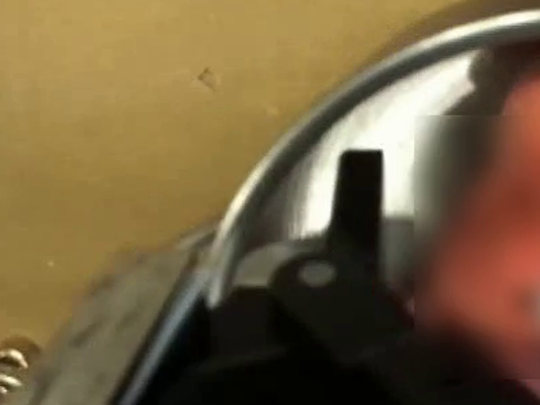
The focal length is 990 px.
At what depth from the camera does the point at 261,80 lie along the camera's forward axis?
0.207 meters

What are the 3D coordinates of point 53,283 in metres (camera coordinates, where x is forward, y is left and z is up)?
(0.235, 0.047, -0.017)

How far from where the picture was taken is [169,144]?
217 millimetres

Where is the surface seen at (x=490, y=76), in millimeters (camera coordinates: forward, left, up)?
(165, -37, 21)

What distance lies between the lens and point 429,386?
0.092m

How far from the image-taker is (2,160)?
0.753 feet

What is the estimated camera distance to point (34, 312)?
0.239 m

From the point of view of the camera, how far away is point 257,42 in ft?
0.672

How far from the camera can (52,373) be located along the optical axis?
4.27 inches

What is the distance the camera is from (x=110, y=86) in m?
0.217

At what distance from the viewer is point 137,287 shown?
12.1 cm
